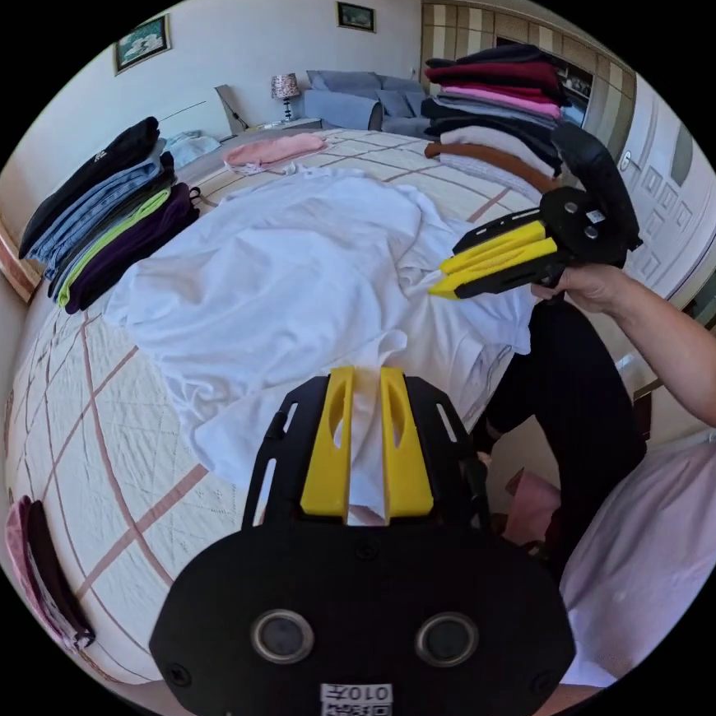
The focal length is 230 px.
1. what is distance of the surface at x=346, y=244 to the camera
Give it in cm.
25.3
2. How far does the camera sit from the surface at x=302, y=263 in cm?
24.0
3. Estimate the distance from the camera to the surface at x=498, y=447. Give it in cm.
68.4
